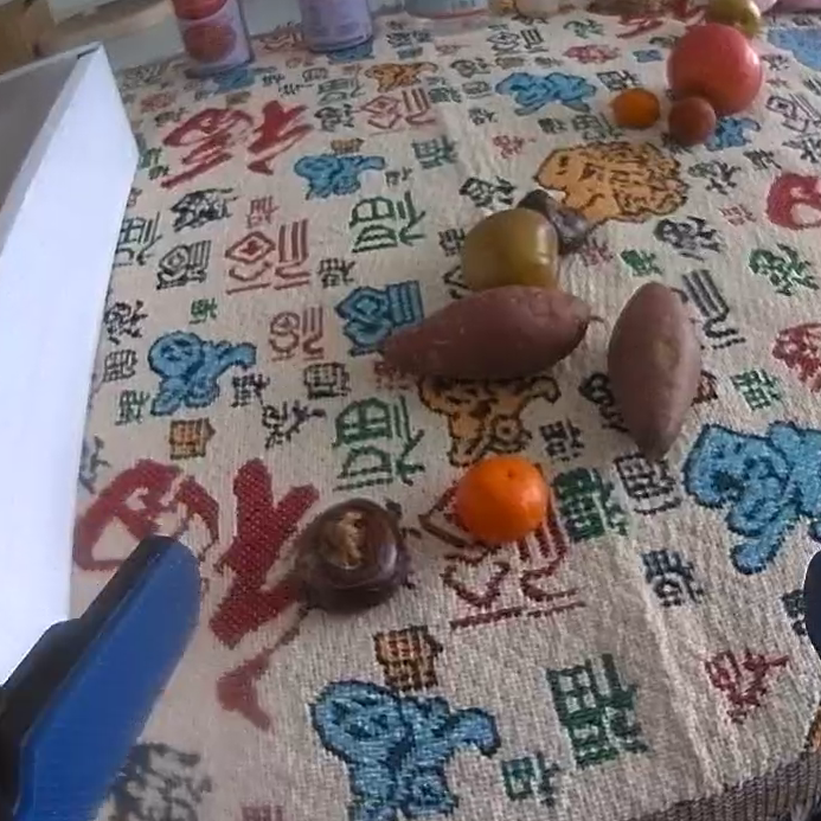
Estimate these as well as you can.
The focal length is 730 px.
Query: Wiping the photo from its left edge toward its right edge, which gets reached sooner, the red apple or the green pear?
[A] the red apple
[B] the green pear
Result: [B]
Query: If this photo were converted to a disparity image with closer points shown lighter, which would be lighter, the dark wrinkled fruit at pixel 356,557 or the red apple?
[A] the dark wrinkled fruit
[B] the red apple
Result: [A]
Query: If the picture were rotated 90 degrees to the right, would the green pear sit below or above the dark wrinkled fruit at pixel 356,557?
[A] above
[B] below
Result: [B]
Query: If the photo were rotated 180 degrees, which side of the dark wrinkled fruit at pixel 356,557 would the red apple be on, right or left?
[A] left
[B] right
Result: [A]
Query: Suppose the gripper picks items starting from the bottom of the frame and working up. Which of the small orange at pixel 501,498 or the green pear does it pick first?
[A] the small orange
[B] the green pear
Result: [A]
Query: Scanning this photo from bottom to top, which of the dark wrinkled fruit at pixel 356,557 or the red apple do you reach last?
[A] the red apple
[B] the dark wrinkled fruit
Result: [A]
